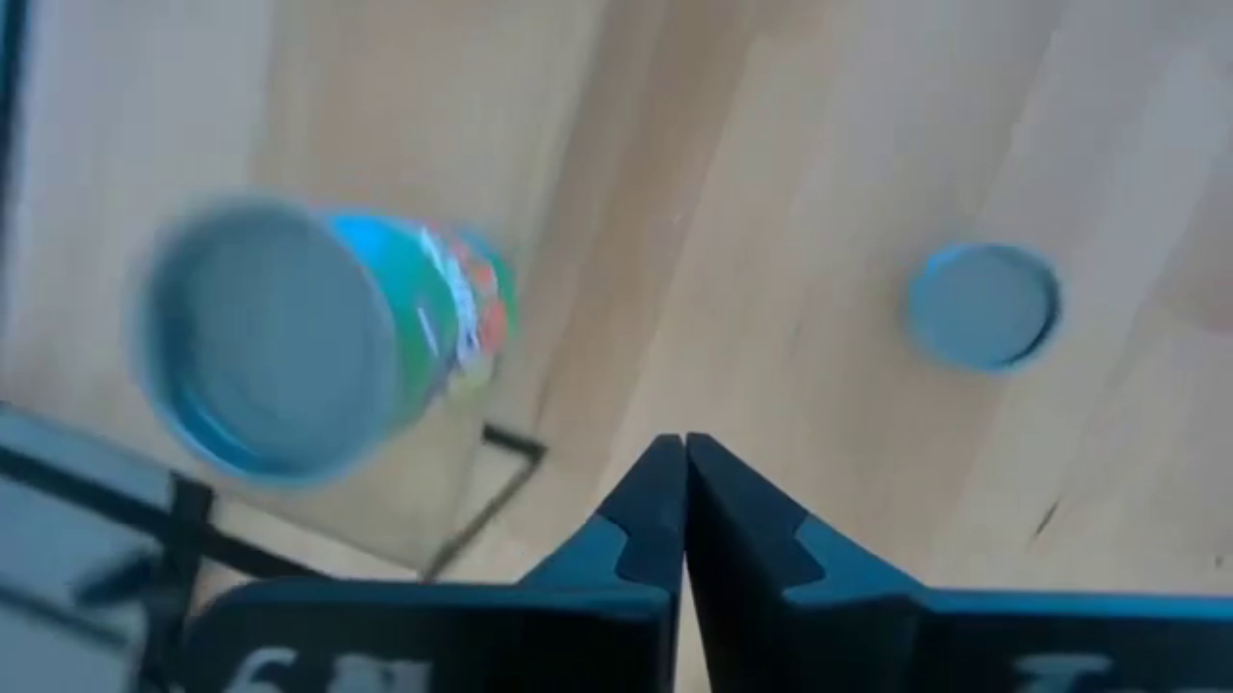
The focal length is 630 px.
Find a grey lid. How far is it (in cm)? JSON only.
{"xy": [266, 328], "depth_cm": 13.6}
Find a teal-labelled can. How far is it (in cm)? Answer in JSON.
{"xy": [328, 314], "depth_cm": 13.4}
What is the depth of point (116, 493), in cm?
21.2
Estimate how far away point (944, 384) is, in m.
0.341
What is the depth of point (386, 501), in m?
0.229
